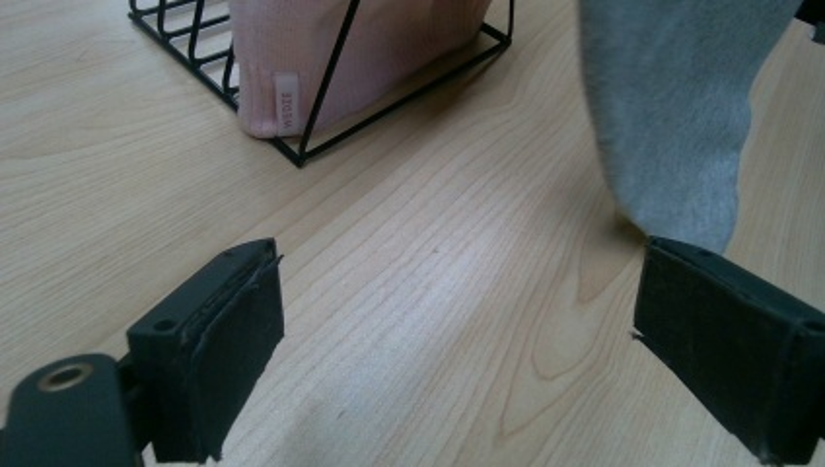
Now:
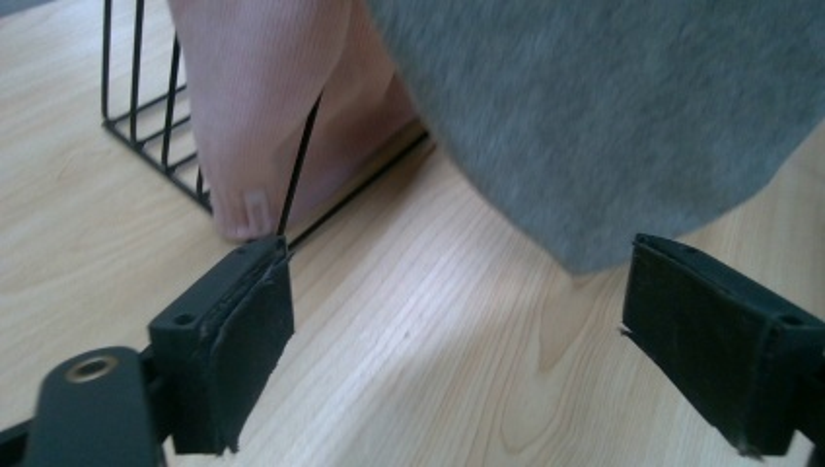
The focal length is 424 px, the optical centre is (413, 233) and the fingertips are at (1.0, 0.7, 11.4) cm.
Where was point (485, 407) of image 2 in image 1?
[516, 331]
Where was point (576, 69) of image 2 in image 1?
out of view
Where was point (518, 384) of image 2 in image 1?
[554, 312]
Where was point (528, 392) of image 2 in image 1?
[564, 321]
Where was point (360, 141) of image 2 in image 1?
[412, 49]
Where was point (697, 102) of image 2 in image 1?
out of view
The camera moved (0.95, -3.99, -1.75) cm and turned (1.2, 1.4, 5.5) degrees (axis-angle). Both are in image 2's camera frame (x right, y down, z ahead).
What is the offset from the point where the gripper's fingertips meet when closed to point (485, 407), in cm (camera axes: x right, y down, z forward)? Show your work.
Match in image 1: (516, 331)
Lens distortion: small
Corrected for the turn = (516, 331) rotated by (-1.2, -1.4, -5.5) degrees = (515, 330)
Parallax in y = 330 - 407 = -77 px
Pixels from centre = 330 - 233 = 97 px
Depth = (focal length × move down - pixels from centre × move ahead) / parallax = (424 × (-3.99) - 97 × (-1.75)) / (-77) = (-1691.76 - (-169.75)) / (-77) = -1522.01 / (-77) = 19.8 cm
Right of the camera = (x - centre x) × depth / focal length = (485 - 413) × 19.8 / 424 = 3.4 cm
Down from the camera = (y - centre y) × depth / focal length = (407 - 233) × 19.8 / 424 = 8.1 cm
Offset = (right, down, depth) - fingertips = (3.4, 8.1, 19.8) - (1.0, 0.7, 11.4) = (2.4, 7.4, 8.4) cm
Between the fingers? no
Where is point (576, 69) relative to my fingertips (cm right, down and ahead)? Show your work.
Match in image 1: out of view, so can't triangulate
Estimated depth ≈ 14.4 cm
Right of the camera = (x - centre x) × depth / focal length = (576 - 413) × 14.4 / 424 = 5.5 cm
Down from the camera = (y - centre y) × depth / focal length = (69 - 233) × 14.4 / 424 = -5.6 cm
Offset = (right, down, depth) - fingertips = (5.5, -5.6, 14.4) - (1.0, 0.7, 11.4) = (4.5, -6.3, 3.0) cm
Between the fingers? no
